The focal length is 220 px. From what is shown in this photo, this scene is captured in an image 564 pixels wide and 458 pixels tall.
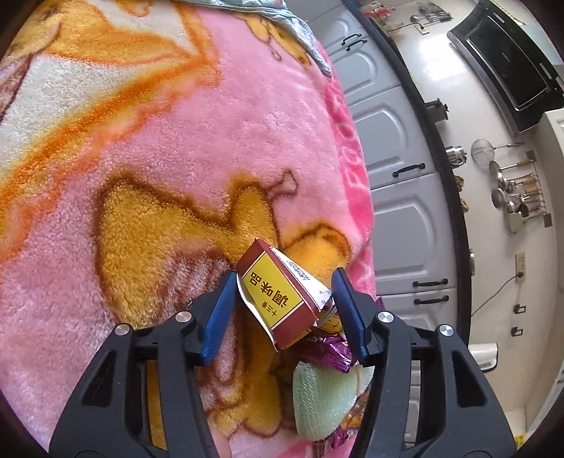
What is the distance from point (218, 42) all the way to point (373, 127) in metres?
0.778

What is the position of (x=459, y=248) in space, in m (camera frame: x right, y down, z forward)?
(0.562, 0.076, 0.516)

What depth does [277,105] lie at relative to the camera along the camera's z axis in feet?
0.596

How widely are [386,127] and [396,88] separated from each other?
0.633 ft

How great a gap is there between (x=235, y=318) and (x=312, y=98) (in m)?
0.256

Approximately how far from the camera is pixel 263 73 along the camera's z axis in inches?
6.93

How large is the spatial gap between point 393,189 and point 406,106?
0.344 metres

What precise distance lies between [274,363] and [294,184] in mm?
137

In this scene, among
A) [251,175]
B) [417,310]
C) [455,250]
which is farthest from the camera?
[417,310]

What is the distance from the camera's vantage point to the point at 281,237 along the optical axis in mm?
153

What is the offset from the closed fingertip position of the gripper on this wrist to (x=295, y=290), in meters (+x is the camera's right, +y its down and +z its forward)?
(0.006, -0.004, -0.034)

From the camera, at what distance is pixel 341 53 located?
2.757ft

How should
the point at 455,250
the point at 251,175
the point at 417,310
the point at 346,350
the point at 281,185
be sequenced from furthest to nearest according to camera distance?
the point at 417,310 > the point at 455,250 > the point at 281,185 > the point at 251,175 > the point at 346,350

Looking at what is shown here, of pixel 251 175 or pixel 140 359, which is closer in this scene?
pixel 140 359

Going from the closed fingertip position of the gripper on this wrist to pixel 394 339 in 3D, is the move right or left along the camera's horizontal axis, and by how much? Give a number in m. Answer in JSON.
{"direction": "right", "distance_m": 0.041}

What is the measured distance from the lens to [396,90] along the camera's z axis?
67.1cm

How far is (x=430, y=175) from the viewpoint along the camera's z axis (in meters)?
0.603

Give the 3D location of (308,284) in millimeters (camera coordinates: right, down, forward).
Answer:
(13, 29, 103)

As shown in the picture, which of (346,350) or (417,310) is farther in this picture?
(417,310)

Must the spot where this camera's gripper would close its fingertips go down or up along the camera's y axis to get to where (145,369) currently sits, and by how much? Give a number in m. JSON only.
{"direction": "down", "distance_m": 0.024}

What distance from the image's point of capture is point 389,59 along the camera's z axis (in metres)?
0.659

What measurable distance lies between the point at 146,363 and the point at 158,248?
0.053m

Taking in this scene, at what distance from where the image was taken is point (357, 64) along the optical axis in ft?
2.577

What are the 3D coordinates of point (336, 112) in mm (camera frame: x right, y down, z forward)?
(80, -162, 280)

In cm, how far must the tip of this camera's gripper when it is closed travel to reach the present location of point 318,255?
5.3

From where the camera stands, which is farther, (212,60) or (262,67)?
(262,67)

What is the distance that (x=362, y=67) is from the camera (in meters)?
0.767
